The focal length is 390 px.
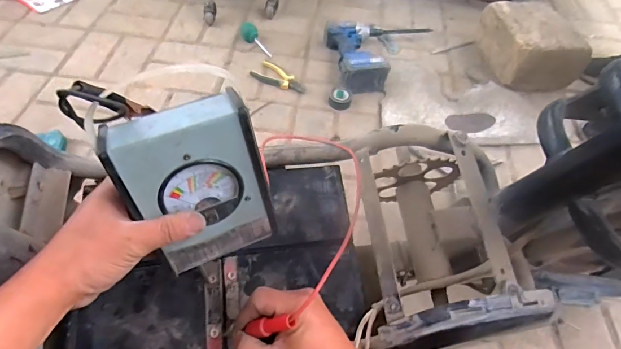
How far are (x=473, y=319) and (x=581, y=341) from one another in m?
0.45

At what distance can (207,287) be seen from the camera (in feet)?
1.35

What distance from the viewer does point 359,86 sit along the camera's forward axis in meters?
0.95

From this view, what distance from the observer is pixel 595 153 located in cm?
31.7

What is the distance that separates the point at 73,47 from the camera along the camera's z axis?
1.04 m

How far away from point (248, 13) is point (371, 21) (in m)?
0.36

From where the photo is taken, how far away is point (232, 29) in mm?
1113

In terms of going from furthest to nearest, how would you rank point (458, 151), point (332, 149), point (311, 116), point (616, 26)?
point (616, 26)
point (311, 116)
point (332, 149)
point (458, 151)

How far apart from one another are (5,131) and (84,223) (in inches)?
5.45

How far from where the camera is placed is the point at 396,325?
1.210ft

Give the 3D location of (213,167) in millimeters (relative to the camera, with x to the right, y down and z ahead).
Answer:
(-79, -6, 322)

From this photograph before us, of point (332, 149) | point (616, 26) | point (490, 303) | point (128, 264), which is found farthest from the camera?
point (616, 26)

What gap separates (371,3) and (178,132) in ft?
3.67

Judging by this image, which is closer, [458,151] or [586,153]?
[586,153]

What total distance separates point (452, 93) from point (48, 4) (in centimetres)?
114.6

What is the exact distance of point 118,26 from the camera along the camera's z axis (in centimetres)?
107.8

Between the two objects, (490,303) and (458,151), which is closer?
(490,303)

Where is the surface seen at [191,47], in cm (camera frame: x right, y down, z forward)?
(-32.2, -34.3, 106.3)

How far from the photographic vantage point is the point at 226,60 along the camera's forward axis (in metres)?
1.03

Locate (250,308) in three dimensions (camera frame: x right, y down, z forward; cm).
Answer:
(-5.3, 11.8, 34.8)

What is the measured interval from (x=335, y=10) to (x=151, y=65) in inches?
22.12

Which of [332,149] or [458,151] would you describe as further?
[332,149]

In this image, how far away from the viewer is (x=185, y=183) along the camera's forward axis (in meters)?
0.32
